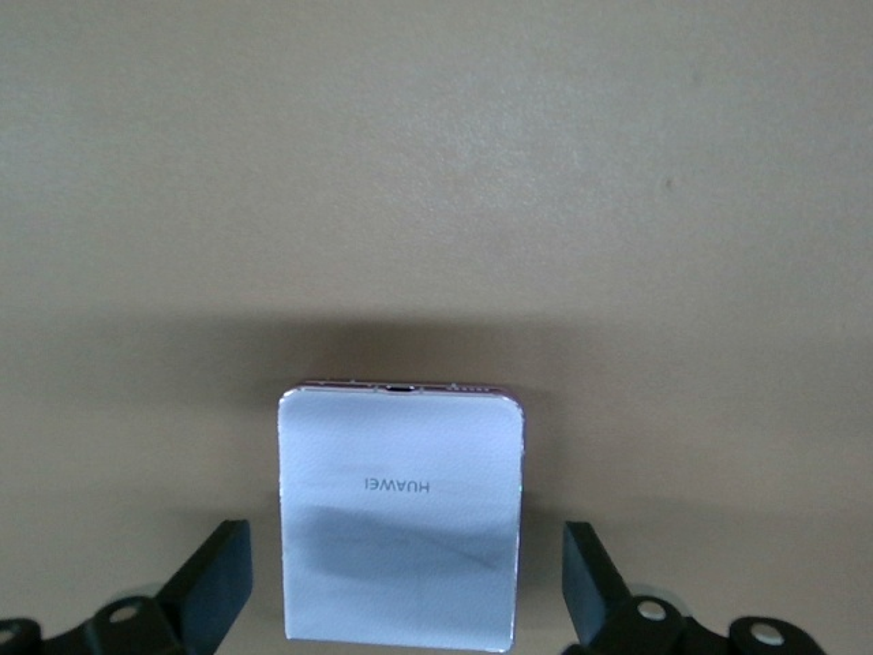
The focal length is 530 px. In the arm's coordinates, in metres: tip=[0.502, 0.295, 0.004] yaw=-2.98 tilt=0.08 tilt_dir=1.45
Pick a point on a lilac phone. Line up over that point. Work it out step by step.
Lilac phone: at (401, 512)
Going straight down, the gripper lands at: (407, 533)
Offset right in the picture ≈ -0.002 m
Offset up in the picture ≈ 0.008 m
Picture right, in the arm's axes = (cos(yaw), sin(yaw)) = (cos(-2.98), sin(-2.98)) = (-0.987, -0.161)
Picture up, in the arm's axes = (-sin(yaw), cos(yaw)) = (0.161, -0.987)
Move = offset right · picture right + offset up · picture up = -0.002 · (-0.987, -0.161) + 0.008 · (0.161, -0.987) = (0.003, -0.008) m
Goal = tip + move = (0.502, 0.295) + (0.003, -0.008) = (0.505, 0.287) m
Distance to move = √(0.003² + (-0.008)²) = 0.009 m
Lined up already (within 0.02 m)? 0.009 < 0.02, so yes
